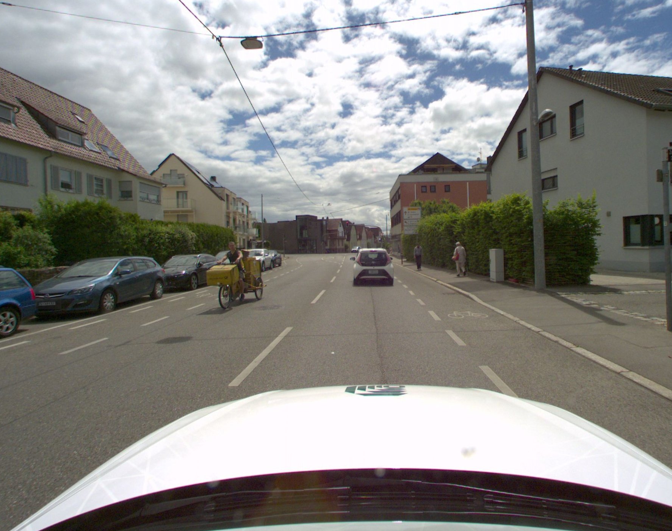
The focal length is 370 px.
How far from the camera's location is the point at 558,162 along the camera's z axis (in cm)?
1801

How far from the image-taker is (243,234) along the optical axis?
169 ft

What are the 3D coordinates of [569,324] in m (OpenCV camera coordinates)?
(4.32, 1.07, 6.44)

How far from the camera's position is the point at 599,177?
15.5m

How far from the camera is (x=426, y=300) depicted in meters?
10.3

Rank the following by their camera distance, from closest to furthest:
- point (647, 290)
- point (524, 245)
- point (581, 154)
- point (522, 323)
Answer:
point (522, 323) < point (647, 290) < point (524, 245) < point (581, 154)

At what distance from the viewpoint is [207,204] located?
45.5m

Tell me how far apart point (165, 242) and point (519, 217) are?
17578mm

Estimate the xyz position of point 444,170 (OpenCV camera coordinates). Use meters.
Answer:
(15.04, -12.92, 48.61)

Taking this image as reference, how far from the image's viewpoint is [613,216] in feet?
49.1

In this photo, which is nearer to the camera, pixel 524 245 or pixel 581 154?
pixel 524 245

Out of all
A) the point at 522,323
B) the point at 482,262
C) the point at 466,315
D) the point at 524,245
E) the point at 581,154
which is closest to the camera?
the point at 522,323

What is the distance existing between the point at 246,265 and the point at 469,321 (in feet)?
22.1

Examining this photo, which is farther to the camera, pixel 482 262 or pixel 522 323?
pixel 482 262

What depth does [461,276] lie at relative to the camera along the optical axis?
52.8 ft

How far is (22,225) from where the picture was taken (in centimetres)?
1621

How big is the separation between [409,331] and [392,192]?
52.9 metres

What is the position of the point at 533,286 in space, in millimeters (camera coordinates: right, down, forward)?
(6195, 647, 10940)

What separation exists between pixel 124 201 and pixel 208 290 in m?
19.1

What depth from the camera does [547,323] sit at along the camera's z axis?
6621 mm

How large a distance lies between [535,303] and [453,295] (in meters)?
2.80

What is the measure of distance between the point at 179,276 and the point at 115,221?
15.1ft
